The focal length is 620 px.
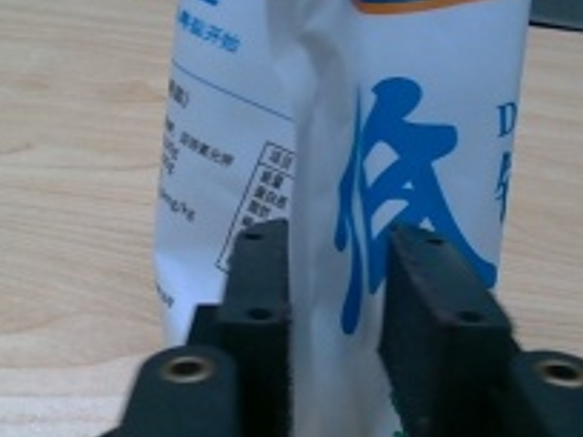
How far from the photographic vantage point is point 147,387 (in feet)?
0.21

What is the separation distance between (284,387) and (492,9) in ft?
0.21

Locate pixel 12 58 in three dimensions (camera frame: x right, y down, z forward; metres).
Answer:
(-0.167, -0.095, 0.375)

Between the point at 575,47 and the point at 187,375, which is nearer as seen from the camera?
the point at 187,375

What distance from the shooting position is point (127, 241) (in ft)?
0.82

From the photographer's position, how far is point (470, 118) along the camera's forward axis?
9.9 cm

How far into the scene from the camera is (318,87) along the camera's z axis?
0.10 m

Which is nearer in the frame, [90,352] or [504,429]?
[504,429]

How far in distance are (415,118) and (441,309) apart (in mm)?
36

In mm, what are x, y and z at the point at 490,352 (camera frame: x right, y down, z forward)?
(23, 16, 71)

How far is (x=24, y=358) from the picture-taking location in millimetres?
203

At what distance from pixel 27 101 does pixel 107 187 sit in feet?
0.31

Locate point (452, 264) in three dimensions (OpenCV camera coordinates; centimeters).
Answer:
(2.3, 0.7, 8.8)

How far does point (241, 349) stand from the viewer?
7.2 cm

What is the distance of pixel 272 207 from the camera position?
11.4 cm

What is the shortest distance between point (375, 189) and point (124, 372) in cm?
13.2

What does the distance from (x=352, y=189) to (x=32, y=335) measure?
6.08 inches

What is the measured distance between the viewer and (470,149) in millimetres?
100

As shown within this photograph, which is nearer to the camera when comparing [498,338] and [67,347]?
[498,338]

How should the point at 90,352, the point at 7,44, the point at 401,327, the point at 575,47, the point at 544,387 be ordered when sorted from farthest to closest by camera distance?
the point at 575,47 > the point at 7,44 > the point at 90,352 > the point at 401,327 > the point at 544,387

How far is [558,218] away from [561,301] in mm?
54

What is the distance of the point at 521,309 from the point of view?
0.23m

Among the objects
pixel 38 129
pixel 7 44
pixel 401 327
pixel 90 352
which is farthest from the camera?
pixel 7 44
